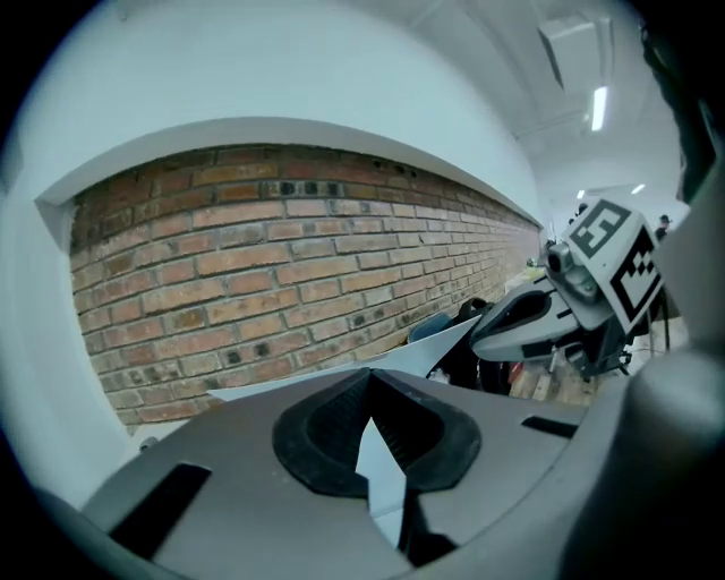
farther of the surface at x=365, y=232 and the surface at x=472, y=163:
surface at x=472, y=163
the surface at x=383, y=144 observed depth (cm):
41.0
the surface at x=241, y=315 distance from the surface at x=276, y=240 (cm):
20.6
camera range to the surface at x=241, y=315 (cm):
36.3
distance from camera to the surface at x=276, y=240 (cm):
39.9
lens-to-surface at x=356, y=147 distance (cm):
41.8
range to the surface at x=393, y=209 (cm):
57.8
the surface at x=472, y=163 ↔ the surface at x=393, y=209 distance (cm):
50.9
